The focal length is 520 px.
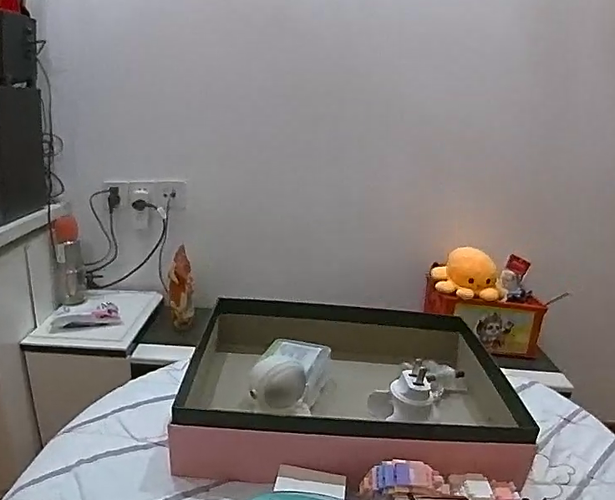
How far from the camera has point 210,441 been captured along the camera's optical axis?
34.1 centimetres

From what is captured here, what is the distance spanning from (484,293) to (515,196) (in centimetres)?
37.3

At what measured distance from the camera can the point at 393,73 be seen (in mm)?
1424

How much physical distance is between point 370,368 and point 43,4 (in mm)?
1465

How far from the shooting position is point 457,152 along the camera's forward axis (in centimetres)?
148.1

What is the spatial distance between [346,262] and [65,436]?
3.981 ft

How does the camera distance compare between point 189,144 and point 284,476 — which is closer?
point 284,476

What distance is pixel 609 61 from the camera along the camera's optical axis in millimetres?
1413

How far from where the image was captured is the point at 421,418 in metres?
0.393

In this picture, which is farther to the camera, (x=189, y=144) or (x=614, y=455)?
(x=189, y=144)

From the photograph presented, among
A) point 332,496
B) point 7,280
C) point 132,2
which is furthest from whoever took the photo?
point 132,2

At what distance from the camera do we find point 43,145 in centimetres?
140.5

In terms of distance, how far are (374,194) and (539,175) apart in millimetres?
538

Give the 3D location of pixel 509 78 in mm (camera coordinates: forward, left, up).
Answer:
(1430, -618, 543)

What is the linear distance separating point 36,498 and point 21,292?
1036 mm

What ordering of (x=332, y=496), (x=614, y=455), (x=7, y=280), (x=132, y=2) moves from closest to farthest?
(x=332, y=496), (x=614, y=455), (x=7, y=280), (x=132, y=2)

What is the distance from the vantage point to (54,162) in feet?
4.716

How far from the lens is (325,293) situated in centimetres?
155.9

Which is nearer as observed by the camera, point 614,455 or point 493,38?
point 614,455

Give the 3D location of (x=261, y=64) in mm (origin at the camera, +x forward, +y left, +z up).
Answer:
(1407, 112, 533)

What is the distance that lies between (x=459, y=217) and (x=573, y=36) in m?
0.742

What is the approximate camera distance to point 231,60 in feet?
4.588

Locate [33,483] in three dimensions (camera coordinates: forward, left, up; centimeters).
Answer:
(31.0, 19.9, -16.6)
